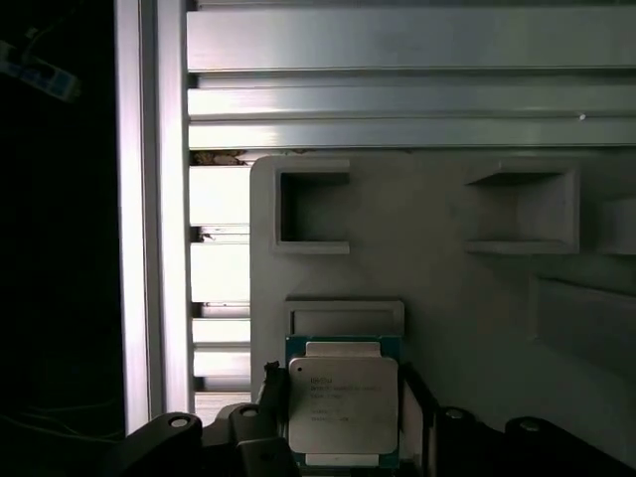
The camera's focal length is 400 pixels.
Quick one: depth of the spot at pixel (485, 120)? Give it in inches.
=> ~7.9 inches
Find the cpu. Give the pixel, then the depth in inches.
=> (343, 407), 5.9 inches
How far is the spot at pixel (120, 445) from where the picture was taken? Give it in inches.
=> ~3.6 inches
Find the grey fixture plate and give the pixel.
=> (447, 288)
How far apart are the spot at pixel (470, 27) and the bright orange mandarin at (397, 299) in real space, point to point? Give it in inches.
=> I can't spot any bright orange mandarin.
